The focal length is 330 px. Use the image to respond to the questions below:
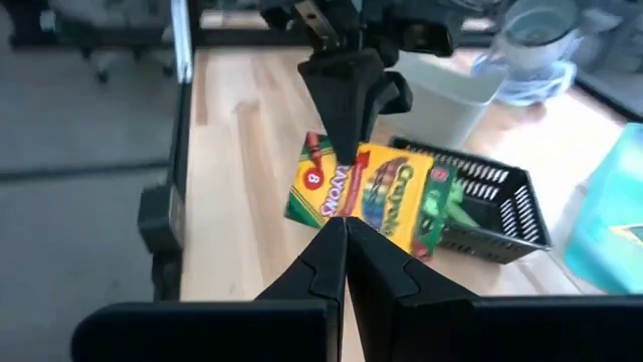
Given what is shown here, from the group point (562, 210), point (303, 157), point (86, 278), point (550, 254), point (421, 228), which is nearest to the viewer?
point (421, 228)

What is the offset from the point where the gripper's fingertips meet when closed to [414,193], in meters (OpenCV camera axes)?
(0.052, -0.010, 0.110)

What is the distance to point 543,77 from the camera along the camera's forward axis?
1.782 ft

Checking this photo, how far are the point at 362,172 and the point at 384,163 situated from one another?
0.055 feet

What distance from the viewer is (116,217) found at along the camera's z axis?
1.332 m

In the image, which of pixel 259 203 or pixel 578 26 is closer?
pixel 259 203

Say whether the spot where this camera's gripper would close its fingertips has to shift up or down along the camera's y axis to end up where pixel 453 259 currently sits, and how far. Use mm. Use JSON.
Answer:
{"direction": "down", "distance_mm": 59}

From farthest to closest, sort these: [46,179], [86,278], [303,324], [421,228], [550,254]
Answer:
[46,179] → [86,278] → [550,254] → [421,228] → [303,324]

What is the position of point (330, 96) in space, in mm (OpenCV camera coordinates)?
(7, -62, 241)

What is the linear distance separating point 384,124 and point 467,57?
0.362 m

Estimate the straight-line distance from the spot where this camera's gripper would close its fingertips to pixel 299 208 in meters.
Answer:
0.142

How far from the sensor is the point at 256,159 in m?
0.403

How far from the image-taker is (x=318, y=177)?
0.245m

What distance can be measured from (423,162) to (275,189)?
193 millimetres

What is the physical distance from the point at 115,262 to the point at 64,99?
4.166 feet

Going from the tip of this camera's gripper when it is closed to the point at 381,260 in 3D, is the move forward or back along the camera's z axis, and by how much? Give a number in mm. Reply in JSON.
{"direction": "back", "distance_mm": 34}

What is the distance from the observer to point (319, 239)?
8.8 cm

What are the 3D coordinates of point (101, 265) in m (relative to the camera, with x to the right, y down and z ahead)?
(-0.790, 0.305, 1.178)

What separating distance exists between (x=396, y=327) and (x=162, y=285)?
26.6 cm

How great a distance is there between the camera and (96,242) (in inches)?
48.95

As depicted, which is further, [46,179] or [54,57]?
[54,57]

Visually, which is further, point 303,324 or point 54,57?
point 54,57

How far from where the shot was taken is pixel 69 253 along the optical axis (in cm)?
119.8

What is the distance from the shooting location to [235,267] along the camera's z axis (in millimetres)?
296

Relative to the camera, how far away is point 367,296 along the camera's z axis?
0.081 metres

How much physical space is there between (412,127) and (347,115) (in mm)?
250

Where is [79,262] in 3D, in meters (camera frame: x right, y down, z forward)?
(-0.869, 0.294, 1.176)
